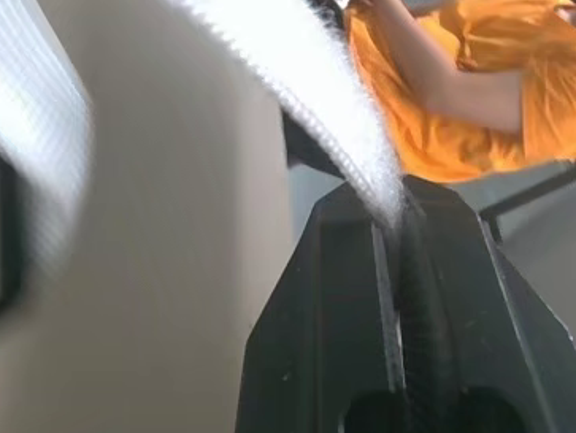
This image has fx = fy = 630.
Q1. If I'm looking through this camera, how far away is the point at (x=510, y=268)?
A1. The point at (x=510, y=268) sits about 2.6 in away.

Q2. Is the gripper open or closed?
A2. Closed, on the white material

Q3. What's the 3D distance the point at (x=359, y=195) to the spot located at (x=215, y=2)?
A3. approx 1.1 in

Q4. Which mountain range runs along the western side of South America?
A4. The Andes run along the western side of South America.

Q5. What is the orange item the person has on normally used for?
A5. Wearing as clothing

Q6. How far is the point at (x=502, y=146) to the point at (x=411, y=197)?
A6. Roughly 39.0 in in a straight line.

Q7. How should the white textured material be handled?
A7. Gently, without pulling hard or snagging it

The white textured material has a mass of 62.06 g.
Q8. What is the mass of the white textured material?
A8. 62.06 g

